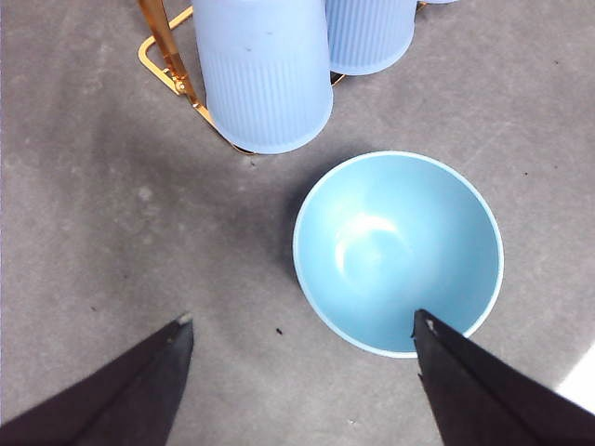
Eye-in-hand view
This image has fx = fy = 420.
How should I move, left or right, to get my gripper in line with the bowl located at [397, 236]? -> right
Camera-to-bowl range? -> roughly 30.3 centimetres
